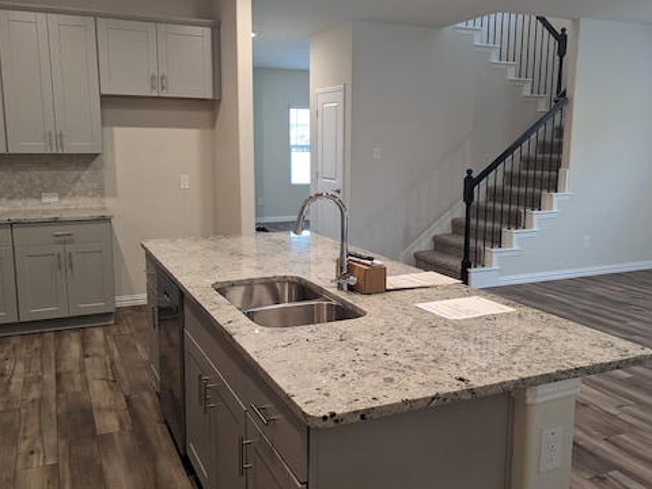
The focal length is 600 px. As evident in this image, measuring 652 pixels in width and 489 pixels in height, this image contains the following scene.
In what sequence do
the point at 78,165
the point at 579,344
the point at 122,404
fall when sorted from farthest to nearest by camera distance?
the point at 78,165
the point at 122,404
the point at 579,344

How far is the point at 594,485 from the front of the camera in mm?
2629

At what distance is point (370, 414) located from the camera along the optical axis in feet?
4.32

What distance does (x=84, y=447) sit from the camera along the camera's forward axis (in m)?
2.93

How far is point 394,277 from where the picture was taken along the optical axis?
2541mm

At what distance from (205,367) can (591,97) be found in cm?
560

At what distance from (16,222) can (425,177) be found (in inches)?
163

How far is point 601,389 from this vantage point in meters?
3.64

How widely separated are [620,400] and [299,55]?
6360mm

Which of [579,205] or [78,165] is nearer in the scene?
[78,165]

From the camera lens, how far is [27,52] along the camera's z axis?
14.7 ft

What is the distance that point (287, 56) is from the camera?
28.0 ft

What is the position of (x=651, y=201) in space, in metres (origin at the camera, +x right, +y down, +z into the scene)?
(3.75, -0.49, 7.02)

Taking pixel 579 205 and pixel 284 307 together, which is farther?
pixel 579 205

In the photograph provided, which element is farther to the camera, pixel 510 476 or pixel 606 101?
pixel 606 101

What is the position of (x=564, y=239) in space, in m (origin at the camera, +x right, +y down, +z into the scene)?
(2.57, -0.05, 6.56)

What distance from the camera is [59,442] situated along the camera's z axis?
298cm

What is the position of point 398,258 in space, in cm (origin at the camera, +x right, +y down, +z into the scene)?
(81, 16, 675)

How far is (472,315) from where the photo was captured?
79.3 inches

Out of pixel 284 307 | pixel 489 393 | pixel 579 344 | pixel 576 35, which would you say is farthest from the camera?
pixel 576 35

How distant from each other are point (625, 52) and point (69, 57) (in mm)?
5518

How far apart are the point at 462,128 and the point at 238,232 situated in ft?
10.7

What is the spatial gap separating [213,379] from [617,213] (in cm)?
600
